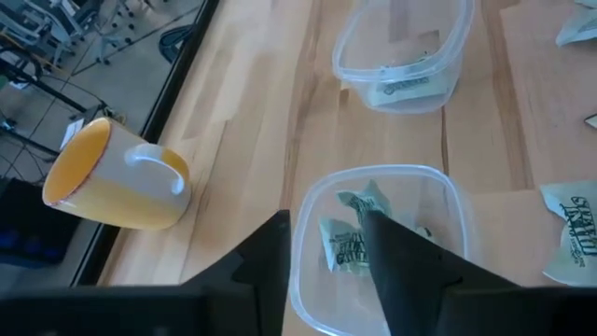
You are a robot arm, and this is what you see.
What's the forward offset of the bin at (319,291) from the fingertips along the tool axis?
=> ~2.6 inches.
